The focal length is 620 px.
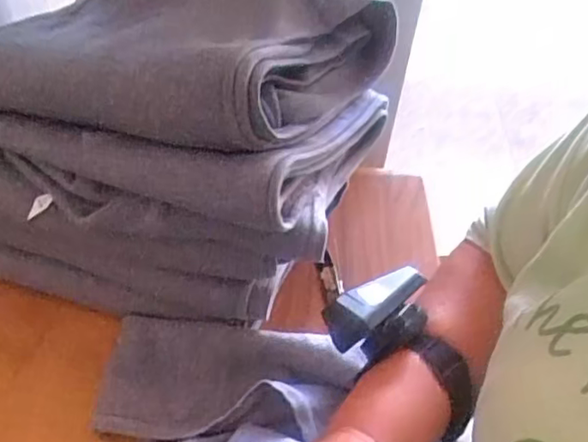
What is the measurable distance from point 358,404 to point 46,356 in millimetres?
386

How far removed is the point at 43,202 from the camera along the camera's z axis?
521 millimetres

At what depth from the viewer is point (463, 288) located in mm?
387

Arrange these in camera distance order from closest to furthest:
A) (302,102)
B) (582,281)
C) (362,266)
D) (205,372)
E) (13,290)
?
(582,281), (302,102), (205,372), (13,290), (362,266)

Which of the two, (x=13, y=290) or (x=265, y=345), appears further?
(x=13, y=290)

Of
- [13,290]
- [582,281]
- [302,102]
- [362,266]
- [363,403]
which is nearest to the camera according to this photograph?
[582,281]

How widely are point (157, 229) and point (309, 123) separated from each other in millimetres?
150

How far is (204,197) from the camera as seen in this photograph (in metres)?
0.46

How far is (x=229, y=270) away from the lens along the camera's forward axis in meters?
0.53

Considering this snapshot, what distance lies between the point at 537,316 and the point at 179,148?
0.940 ft

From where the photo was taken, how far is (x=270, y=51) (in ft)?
1.46

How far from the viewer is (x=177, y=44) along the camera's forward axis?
0.45m

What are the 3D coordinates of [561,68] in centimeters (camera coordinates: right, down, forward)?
(36.8, -20.9, 84.3)

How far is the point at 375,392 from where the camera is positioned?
13.19 inches

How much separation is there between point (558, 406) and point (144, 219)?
344 mm

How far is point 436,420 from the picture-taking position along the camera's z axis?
33.2cm

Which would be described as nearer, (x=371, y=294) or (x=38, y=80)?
(x=371, y=294)

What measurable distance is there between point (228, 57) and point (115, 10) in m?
0.18

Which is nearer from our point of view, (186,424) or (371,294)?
(371,294)

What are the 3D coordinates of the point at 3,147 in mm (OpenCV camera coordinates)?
(-245, -62, 531)

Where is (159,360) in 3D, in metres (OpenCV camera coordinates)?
(-0.121, 0.126, 0.556)

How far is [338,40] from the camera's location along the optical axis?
0.51 m

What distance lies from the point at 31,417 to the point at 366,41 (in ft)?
1.48
